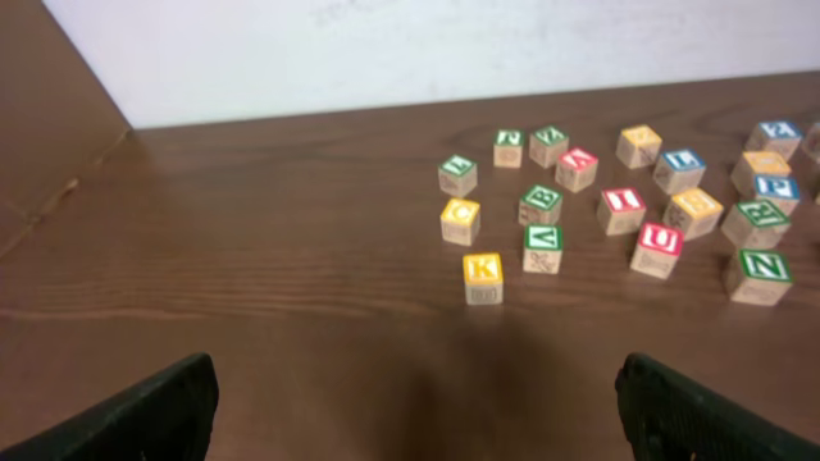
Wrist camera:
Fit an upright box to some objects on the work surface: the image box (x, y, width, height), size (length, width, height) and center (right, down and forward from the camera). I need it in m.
wooden letter block: [725, 248, 68, 58], [0.036, 0.030, 0.031], [0.262, 0.038, 0.314] m
wooden letter block: [630, 223, 54, 56], [0.032, 0.032, 0.031], [0.206, 0.018, 0.345] m
wooden letter block: [463, 252, 41, 53], [0.030, 0.030, 0.031], [0.061, 0.043, 0.349] m
wooden letter block: [523, 225, 39, 49], [0.031, 0.030, 0.031], [0.115, 0.018, 0.363] m
wooden letter block: [441, 198, 39, 48], [0.032, 0.031, 0.031], [0.050, -0.005, 0.398] m

